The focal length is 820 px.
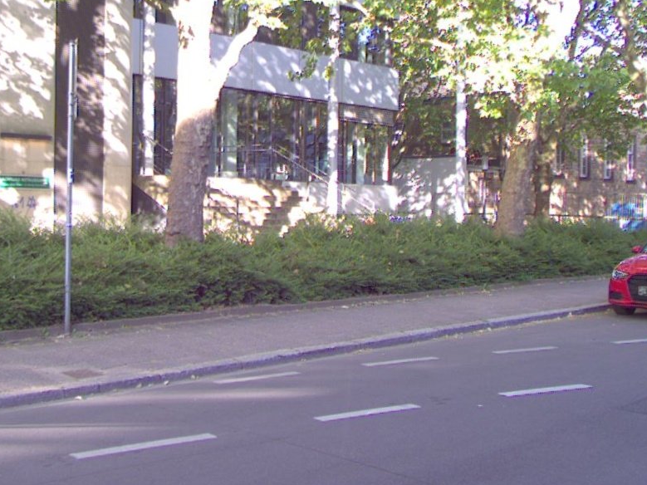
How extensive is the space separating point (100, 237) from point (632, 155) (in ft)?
179

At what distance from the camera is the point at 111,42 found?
1877cm

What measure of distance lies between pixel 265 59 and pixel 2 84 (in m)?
14.0

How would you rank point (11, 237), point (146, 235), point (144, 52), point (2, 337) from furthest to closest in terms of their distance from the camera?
point (144, 52) > point (146, 235) > point (11, 237) > point (2, 337)

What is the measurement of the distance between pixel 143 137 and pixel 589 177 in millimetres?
40464

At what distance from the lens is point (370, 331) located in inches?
410

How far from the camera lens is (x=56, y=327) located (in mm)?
8987

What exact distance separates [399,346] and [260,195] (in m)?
13.0

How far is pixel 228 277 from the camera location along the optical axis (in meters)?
11.1

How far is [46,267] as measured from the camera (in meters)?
9.50

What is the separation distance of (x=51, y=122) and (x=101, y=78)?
5.74ft

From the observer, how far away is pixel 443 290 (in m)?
14.8

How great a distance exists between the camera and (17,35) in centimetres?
1690

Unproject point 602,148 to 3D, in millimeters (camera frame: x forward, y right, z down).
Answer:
(50581, 15660, -5277)

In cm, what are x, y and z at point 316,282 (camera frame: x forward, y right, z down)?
(1262, -14, 57)

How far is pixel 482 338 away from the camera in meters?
10.9

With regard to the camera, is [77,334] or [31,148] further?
[31,148]

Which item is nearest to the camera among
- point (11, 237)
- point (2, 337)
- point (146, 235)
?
point (2, 337)

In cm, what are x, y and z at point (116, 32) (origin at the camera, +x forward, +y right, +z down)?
(1890, -488, -479)

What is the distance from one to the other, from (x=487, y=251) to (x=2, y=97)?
1036cm

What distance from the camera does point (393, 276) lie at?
13917 millimetres

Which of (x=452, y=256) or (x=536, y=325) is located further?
(x=452, y=256)

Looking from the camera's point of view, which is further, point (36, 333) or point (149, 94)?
point (149, 94)
